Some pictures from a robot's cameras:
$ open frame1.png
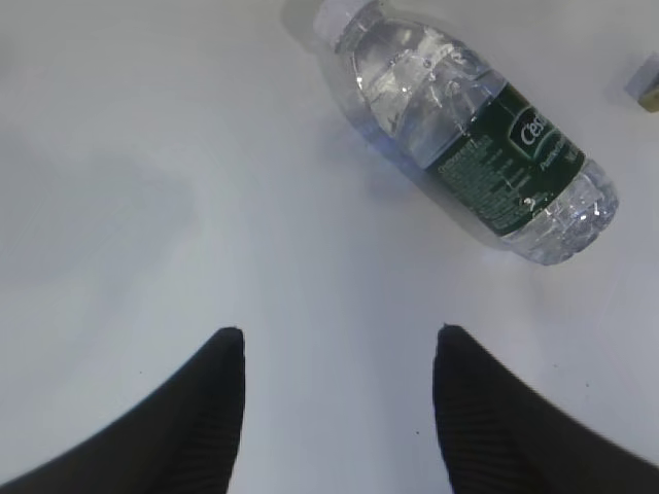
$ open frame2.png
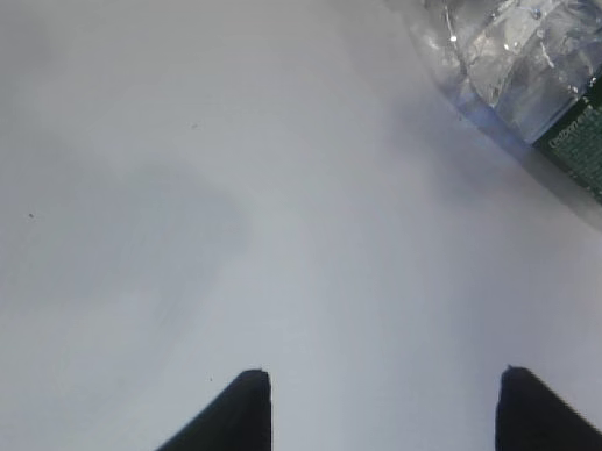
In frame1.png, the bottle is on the right.
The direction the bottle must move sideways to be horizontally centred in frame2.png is left.
